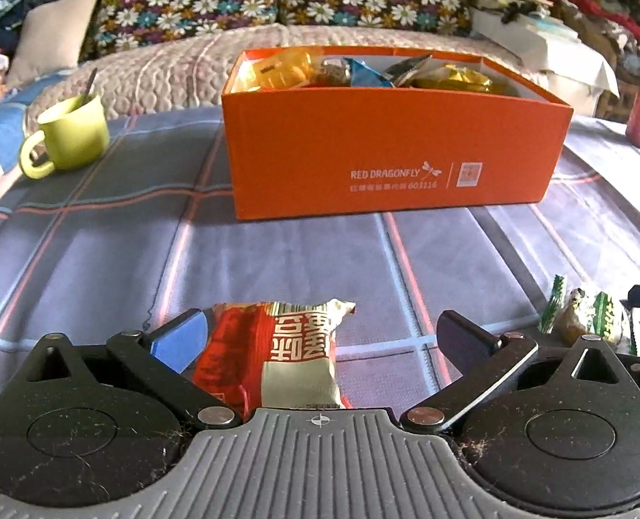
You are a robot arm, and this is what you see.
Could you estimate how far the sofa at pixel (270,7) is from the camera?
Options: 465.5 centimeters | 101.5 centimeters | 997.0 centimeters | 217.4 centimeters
101.5 centimeters
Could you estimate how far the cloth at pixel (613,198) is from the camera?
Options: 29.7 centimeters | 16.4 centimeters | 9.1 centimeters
29.7 centimeters
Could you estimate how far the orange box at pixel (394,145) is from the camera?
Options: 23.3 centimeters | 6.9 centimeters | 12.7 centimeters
23.3 centimeters
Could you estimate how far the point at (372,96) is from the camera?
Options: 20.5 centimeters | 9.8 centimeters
20.5 centimeters
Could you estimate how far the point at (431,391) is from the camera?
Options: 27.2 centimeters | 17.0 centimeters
17.0 centimeters
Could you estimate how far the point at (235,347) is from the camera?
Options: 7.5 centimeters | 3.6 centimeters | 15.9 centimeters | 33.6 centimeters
15.9 centimeters
